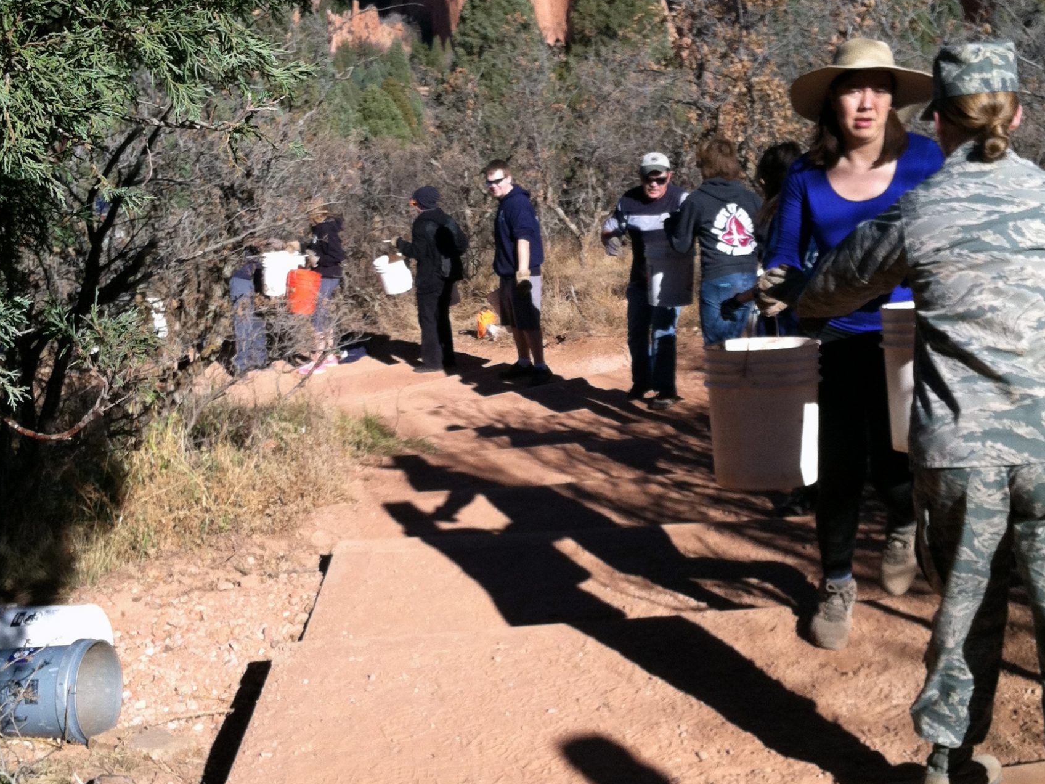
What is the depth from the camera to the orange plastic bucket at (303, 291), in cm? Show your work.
Edge pixels: (303, 267), (303, 315)
Real span across the view ≈ 35.3 cm
Apparent span = 315 - 267 = 48 px
Focal length ≈ 1290 px
Distance from the camera = focal length * real span / apparent span = 1290 * 35.3 / 48 = 948.7 cm
